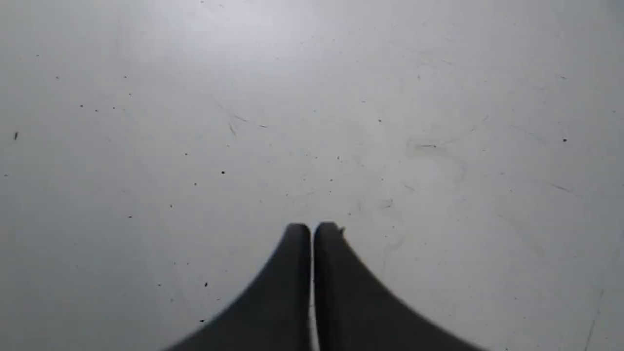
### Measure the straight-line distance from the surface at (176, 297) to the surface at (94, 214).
Roughly 0.063 m

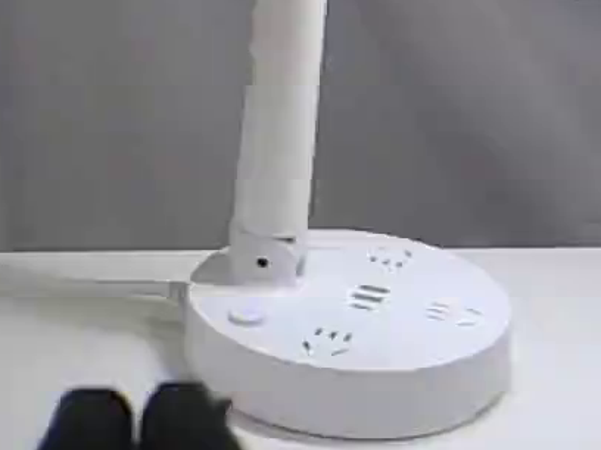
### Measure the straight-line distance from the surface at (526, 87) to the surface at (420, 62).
Roughly 0.130 m

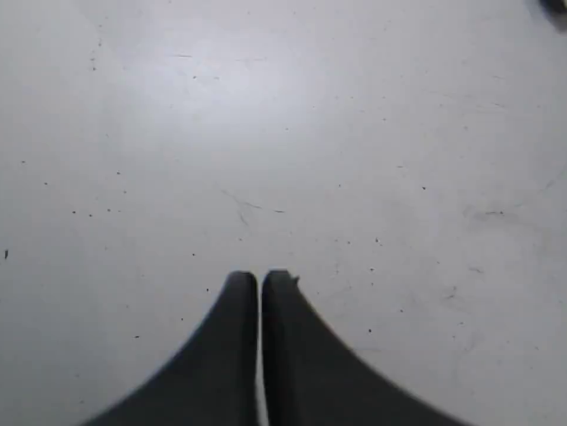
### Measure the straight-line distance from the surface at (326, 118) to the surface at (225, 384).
Roughly 0.219 m

